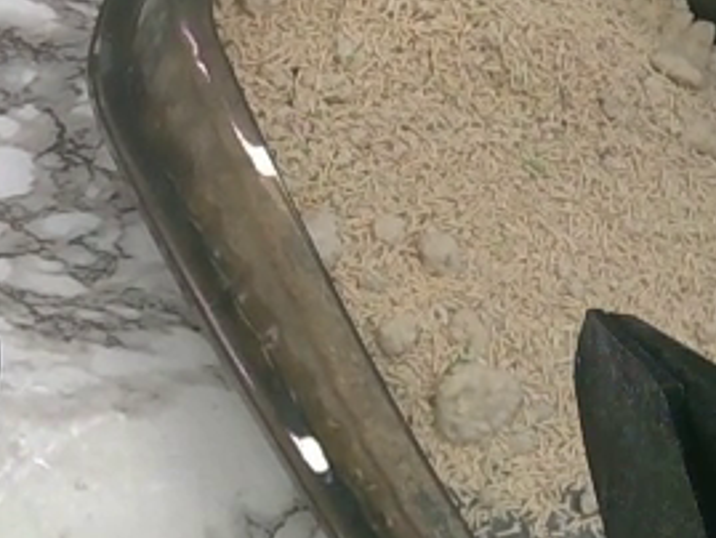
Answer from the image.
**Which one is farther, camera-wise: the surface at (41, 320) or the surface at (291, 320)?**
The surface at (41, 320).

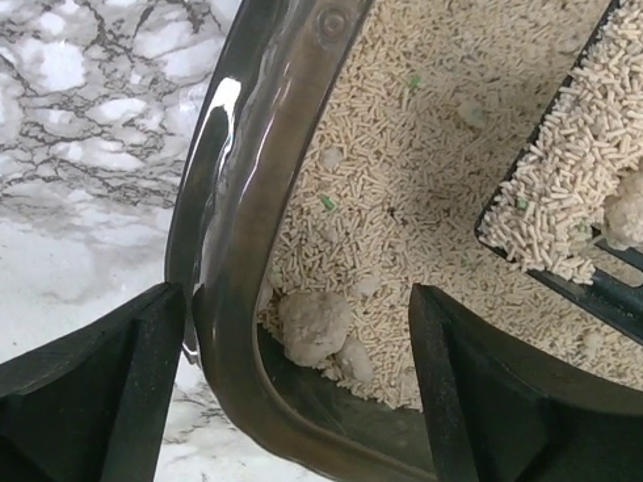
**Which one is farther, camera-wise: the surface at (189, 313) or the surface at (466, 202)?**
The surface at (466, 202).

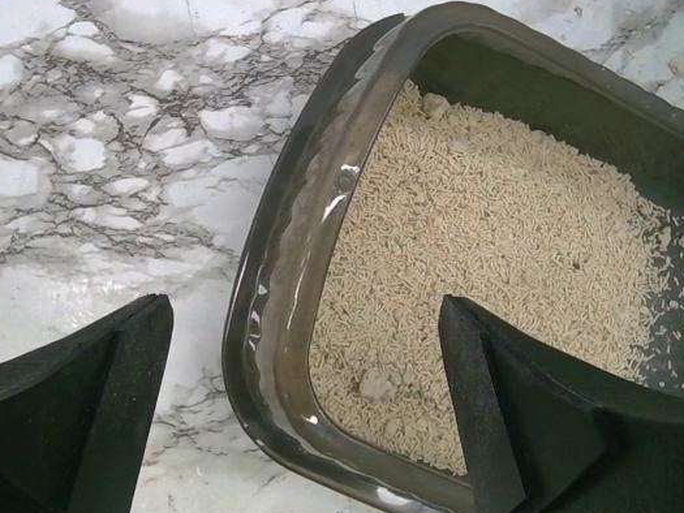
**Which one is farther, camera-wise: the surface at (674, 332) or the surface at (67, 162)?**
The surface at (674, 332).

